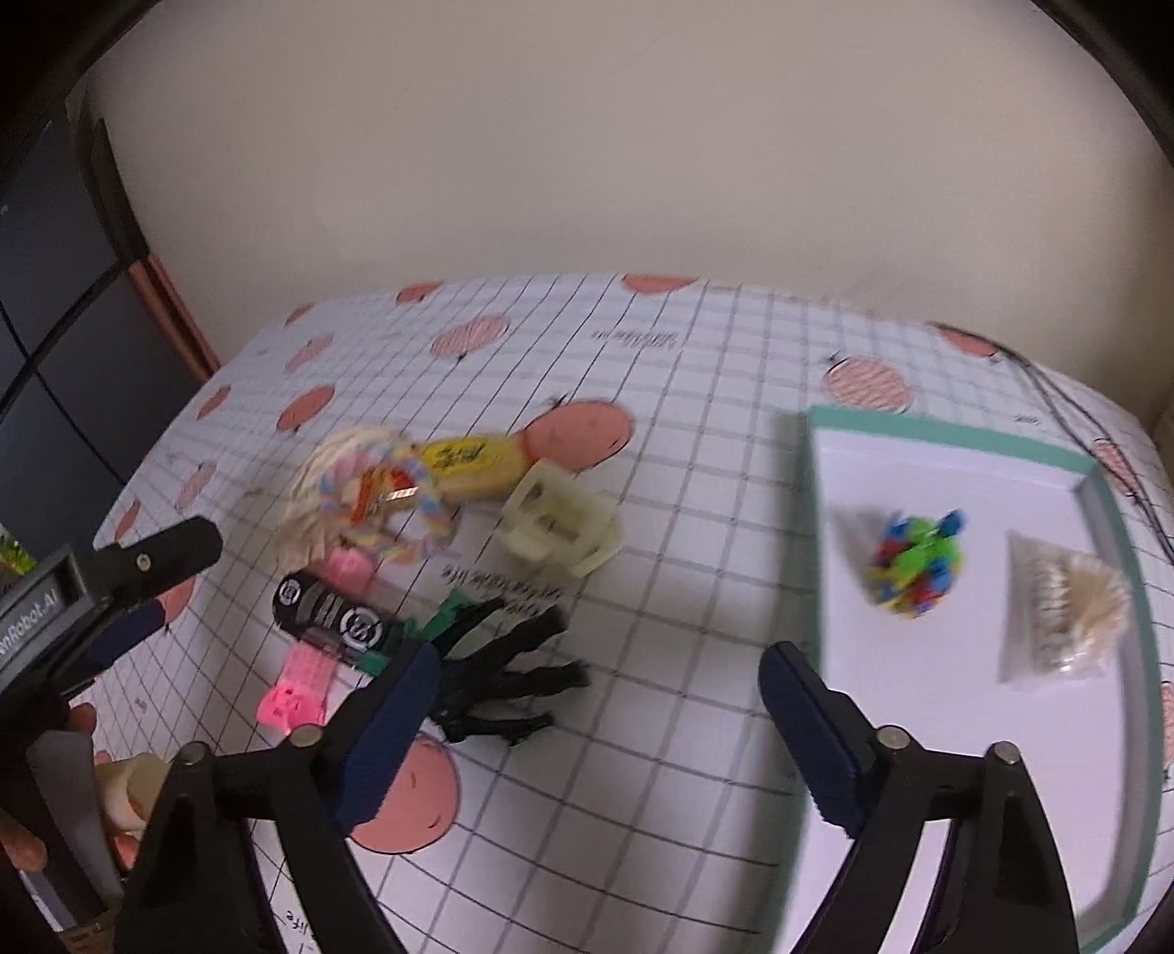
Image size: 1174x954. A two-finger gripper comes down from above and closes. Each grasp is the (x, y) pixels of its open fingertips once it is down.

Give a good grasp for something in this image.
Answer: [[491, 567], [632, 507]]

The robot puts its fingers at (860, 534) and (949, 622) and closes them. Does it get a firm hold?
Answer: Yes

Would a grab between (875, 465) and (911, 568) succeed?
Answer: No

